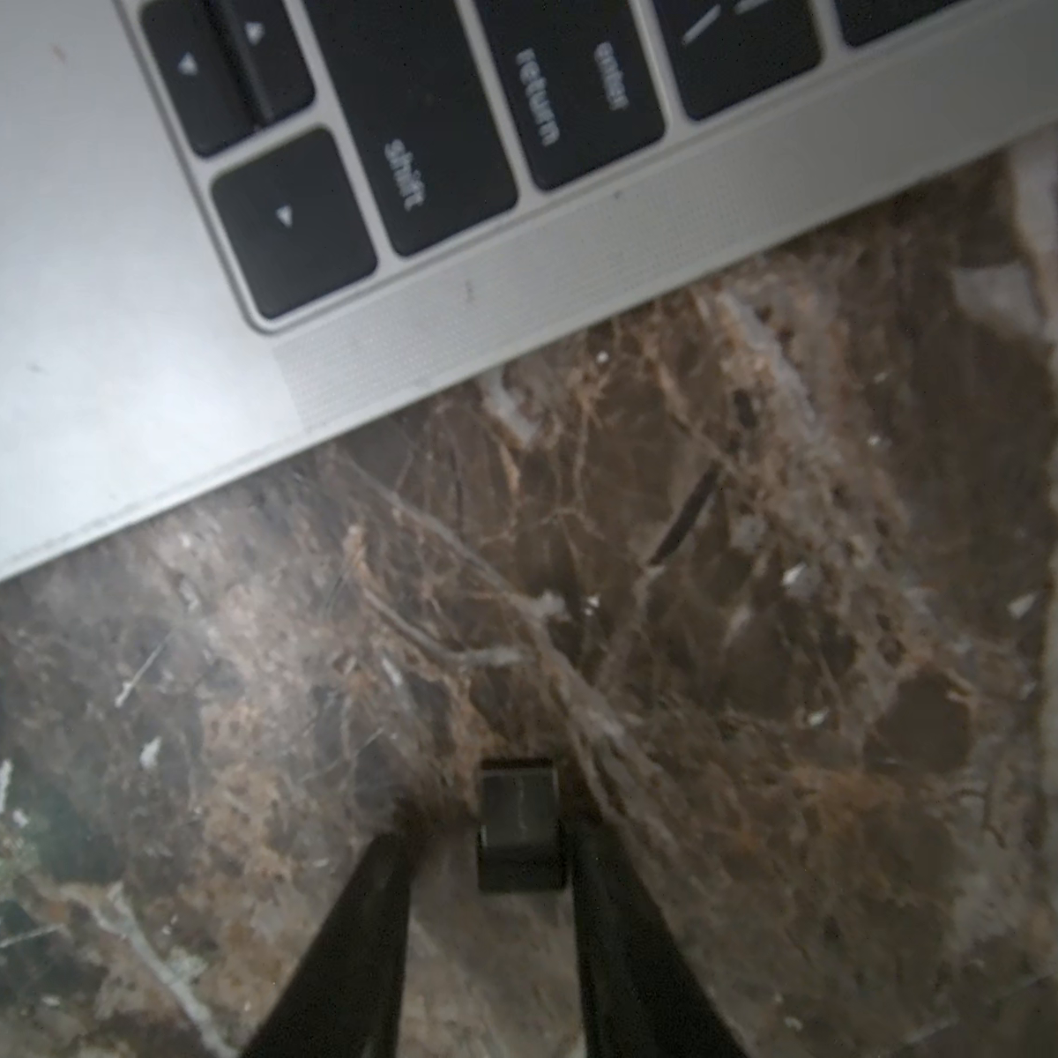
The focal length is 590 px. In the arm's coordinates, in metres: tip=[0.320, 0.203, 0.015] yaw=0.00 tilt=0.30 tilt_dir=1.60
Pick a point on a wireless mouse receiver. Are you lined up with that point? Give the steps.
Wireless mouse receiver: at (519, 826)
Where the gripper would land: (492, 863)
Gap right in the picture ≈ 0.004 m
Gap up in the picture ≈ 0.007 m
Picture right, in the arm's axes = (cos(yaw), sin(yaw)) = (cos(0.00), sin(0.00)) = (1.000, 0.000)
Picture up, in the arm's axes = (-sin(yaw), cos(yaw)) = (0.000, 1.000)
Move = gap right · picture right + gap up · picture up = 0.004 · (1.000, 0.000) + 0.007 · (0.000, 1.000) = (0.004, 0.007) m
Goal = tip + move = (0.320, 0.203) + (0.004, 0.007) = (0.324, 0.210) m
Distance to move = √(0.004² + 0.007²) = 0.008 m
Lined up (within 0.02 m)? 0.008 < 0.02, so yes
